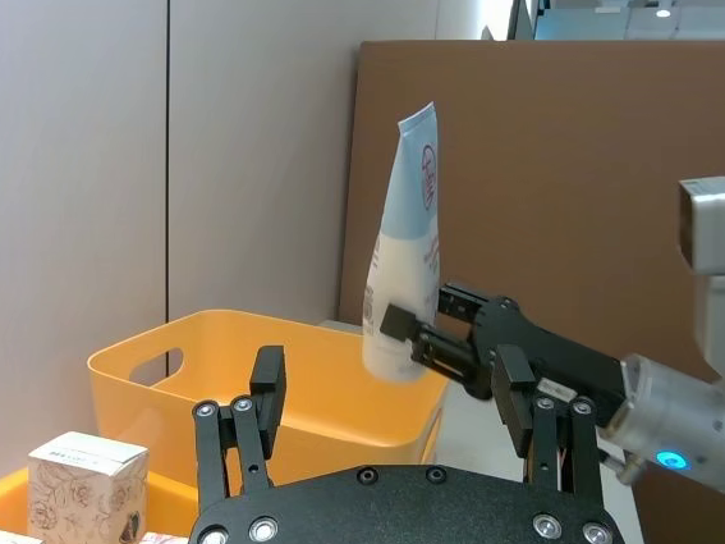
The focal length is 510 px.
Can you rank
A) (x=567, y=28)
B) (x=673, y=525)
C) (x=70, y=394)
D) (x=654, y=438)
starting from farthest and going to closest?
(x=567, y=28), (x=673, y=525), (x=70, y=394), (x=654, y=438)

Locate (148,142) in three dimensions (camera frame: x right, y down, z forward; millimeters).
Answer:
(-210, -127, 497)

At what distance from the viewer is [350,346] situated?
55.8 cm

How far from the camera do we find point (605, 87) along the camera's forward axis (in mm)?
742

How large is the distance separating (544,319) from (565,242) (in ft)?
0.44

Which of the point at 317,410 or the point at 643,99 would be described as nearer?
the point at 317,410

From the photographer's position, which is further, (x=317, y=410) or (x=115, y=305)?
(x=317, y=410)

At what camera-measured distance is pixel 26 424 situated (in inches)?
16.64

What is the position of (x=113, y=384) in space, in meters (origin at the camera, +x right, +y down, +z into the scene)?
(-0.200, 0.091, 0.408)

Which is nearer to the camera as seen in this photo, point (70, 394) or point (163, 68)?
point (70, 394)

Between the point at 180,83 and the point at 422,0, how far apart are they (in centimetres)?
83.6

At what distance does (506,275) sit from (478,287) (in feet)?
0.17

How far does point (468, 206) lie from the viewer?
0.85m

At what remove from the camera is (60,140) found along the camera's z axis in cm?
41.0

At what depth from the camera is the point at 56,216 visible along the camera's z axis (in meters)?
0.42

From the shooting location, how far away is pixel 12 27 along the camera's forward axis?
0.36m

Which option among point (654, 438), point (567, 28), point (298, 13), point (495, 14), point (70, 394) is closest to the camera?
point (654, 438)

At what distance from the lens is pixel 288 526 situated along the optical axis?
0.407 ft

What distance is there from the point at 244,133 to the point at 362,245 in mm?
358

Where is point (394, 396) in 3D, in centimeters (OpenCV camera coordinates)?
(3.5, 13.6, 55.2)

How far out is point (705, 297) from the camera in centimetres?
25.8

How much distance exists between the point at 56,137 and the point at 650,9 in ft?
13.04

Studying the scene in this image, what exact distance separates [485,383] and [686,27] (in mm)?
3964
